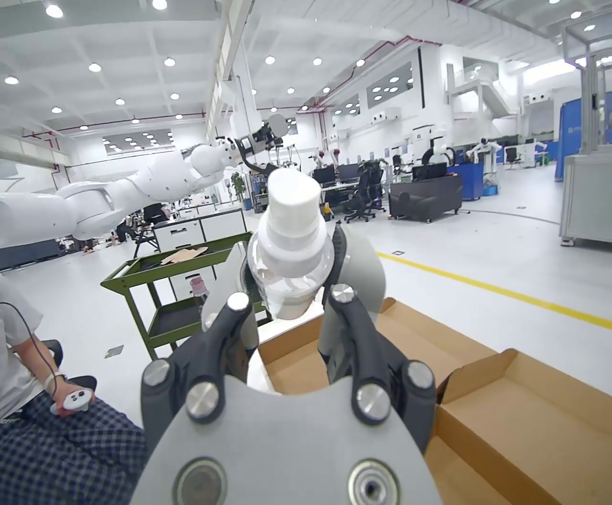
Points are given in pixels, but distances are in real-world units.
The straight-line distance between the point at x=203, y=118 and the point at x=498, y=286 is 745cm.
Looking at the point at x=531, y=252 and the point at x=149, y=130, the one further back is the point at x=149, y=130.
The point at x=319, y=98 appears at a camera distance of 611cm.
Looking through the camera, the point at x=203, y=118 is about 638cm away.
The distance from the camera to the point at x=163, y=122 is 619cm.
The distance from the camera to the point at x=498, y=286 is 166cm.
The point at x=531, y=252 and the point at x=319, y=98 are 599cm apart.
